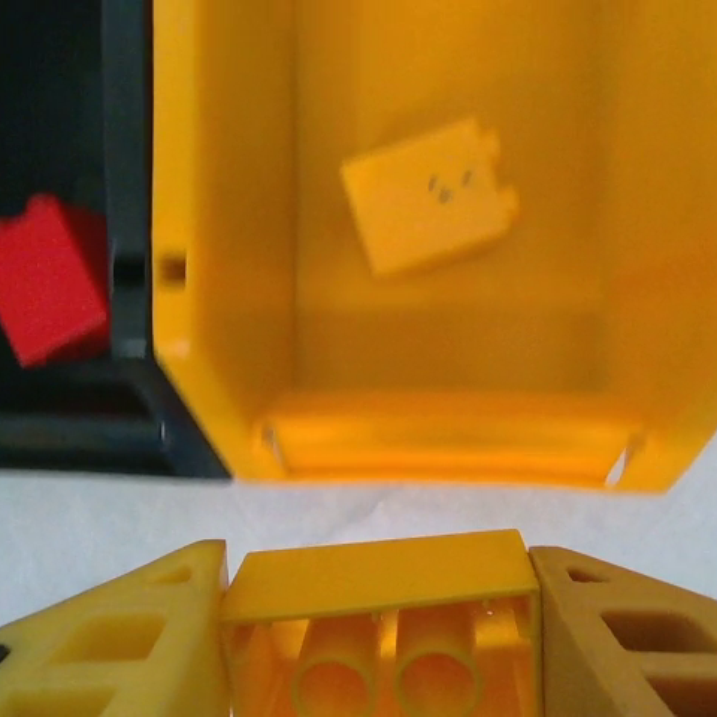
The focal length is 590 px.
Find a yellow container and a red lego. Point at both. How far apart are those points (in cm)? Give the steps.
Yellow container: pixel (224, 224), depth ≈ 13.1 cm
Red lego: pixel (41, 280), depth ≈ 17.0 cm
Offset in the image plane ≈ 6.5 cm
Depth offset = 17.0 − 13.1 = 3.9 cm
Straight-line distance = √(offset in the image plane² + depth offset²) = √(6.5² + 3.9²) = 7.6 cm
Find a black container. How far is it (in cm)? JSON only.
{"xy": [129, 179], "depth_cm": 12.0}
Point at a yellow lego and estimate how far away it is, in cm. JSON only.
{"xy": [378, 589], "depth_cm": 7.8}
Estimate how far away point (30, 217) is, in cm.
17.1
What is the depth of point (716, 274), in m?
0.114
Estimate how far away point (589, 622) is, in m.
0.068
